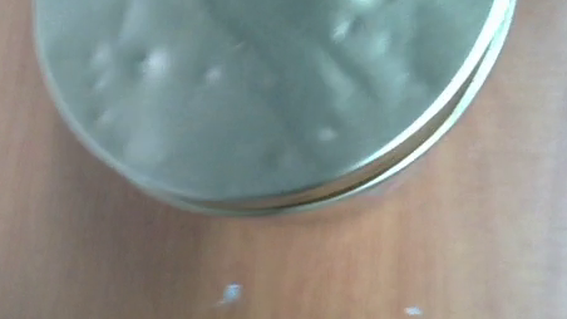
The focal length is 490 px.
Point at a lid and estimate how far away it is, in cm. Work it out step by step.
Pixel: (246, 37)
Opposite edges: (37, 43), (488, 43)
Span in the image = 488 − 37 = 451 px
Physical span ≈ 8.0 cm
Depth = focal length × physical span / span in the image = 490 × 8.0 / 451 = 8.7 cm
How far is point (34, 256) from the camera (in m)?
0.17
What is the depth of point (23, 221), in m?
0.17
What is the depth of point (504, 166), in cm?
12.7
